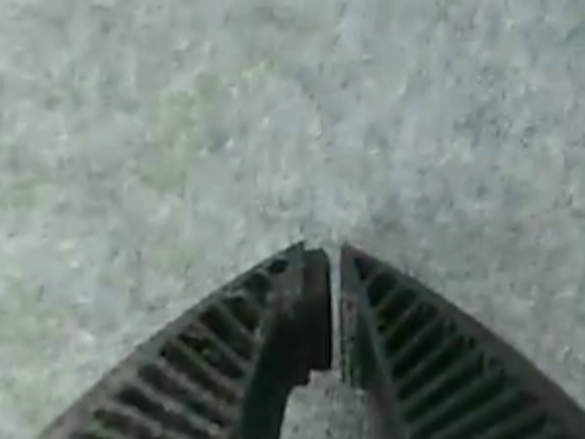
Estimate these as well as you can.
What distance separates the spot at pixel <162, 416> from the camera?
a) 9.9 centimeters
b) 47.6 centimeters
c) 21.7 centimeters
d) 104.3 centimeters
a
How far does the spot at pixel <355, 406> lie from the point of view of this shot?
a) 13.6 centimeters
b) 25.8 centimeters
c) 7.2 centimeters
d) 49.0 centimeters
a
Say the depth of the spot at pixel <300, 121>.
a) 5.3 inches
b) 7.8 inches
a
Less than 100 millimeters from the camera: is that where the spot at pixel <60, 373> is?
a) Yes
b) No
b
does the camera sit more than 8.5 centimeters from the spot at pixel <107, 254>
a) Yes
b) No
a
